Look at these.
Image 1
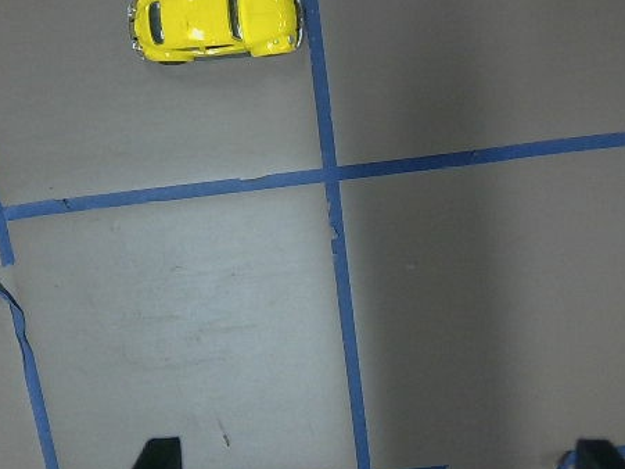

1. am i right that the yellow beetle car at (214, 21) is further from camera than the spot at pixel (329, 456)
nope
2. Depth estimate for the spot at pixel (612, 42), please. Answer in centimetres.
42.9 cm
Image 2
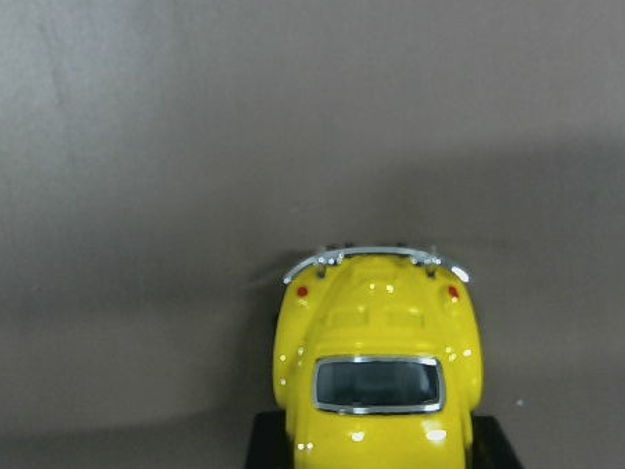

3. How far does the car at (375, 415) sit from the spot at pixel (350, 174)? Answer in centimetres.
5.6 cm
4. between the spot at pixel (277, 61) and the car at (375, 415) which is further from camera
the spot at pixel (277, 61)
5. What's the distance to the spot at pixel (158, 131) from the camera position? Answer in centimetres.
15.3 cm
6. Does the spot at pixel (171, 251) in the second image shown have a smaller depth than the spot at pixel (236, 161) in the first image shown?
yep
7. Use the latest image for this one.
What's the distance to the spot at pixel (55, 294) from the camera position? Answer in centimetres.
16.4 cm
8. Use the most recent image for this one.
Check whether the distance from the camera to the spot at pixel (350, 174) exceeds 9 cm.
yep
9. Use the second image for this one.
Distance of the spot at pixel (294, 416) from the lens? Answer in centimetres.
12.7 cm
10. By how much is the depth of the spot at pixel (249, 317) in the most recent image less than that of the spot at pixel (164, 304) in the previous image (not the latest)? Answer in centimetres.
32.0 cm
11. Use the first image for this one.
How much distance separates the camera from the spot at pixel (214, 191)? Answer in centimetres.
46.1 cm
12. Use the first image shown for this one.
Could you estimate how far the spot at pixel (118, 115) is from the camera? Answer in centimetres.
45.1 cm
